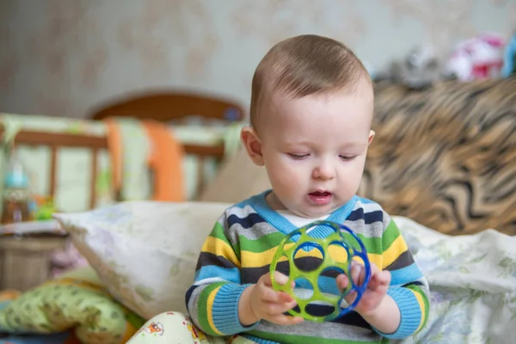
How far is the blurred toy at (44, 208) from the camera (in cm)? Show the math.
Edge pixels: (43, 195), (43, 219)
True span ≈ 8.3 cm
Span in pixels = 219 - 195 = 24 px
Focal length ≈ 570 px
Depth = focal length × true span / span in pixels = 570 × 8.3 / 24 = 197.1 cm
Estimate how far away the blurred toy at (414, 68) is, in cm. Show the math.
Edge pixels: (387, 68), (441, 68)
True span ≈ 14.4 cm
Span in pixels = 441 - 387 = 54 px
Depth = focal length × true span / span in pixels = 570 × 14.4 / 54 = 152.0 cm
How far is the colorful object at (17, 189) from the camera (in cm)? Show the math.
Edge pixels: (15, 154), (15, 222)
True span ≈ 22.3 cm
Span in pixels = 222 - 154 = 68 px
Depth = focal length × true span / span in pixels = 570 × 22.3 / 68 = 186.9 cm
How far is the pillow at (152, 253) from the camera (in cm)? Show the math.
Edge pixels: (52, 215), (217, 219)
True span ≈ 28.0 cm
Span in pixels = √((217 - 52)² + (219 - 215)²) = 165 px
Depth = focal length × true span / span in pixels = 570 × 28.0 / 165 = 96.7 cm
